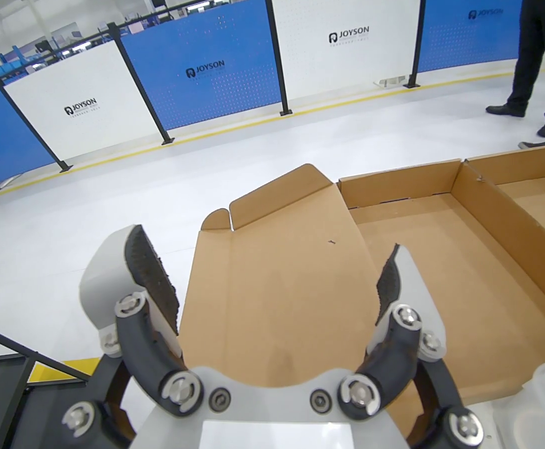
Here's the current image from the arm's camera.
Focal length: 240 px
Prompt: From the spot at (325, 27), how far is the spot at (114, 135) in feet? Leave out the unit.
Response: 8.8

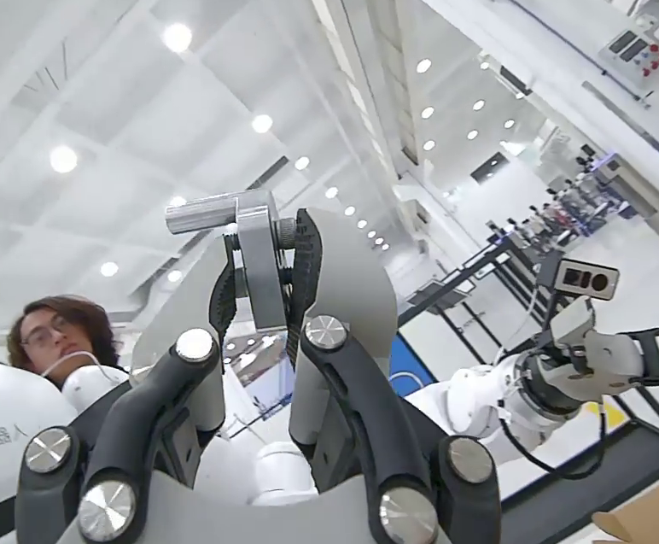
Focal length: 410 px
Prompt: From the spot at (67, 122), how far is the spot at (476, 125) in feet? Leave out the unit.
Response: 18.2

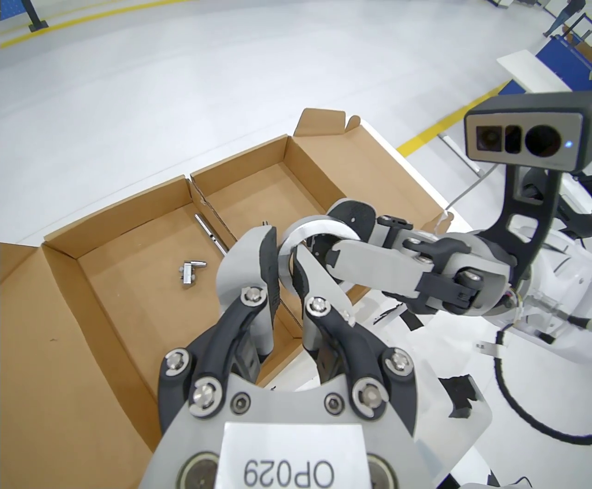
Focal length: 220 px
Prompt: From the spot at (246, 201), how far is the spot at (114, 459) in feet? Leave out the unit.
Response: 1.3

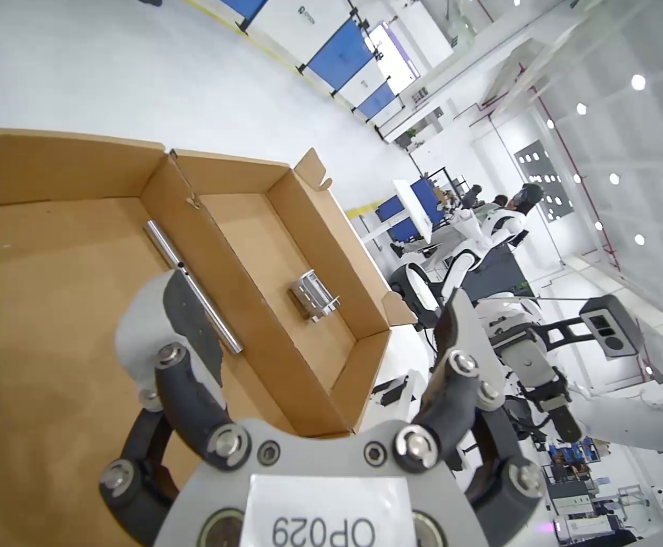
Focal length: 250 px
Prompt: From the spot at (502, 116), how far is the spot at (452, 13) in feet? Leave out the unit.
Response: 7.5

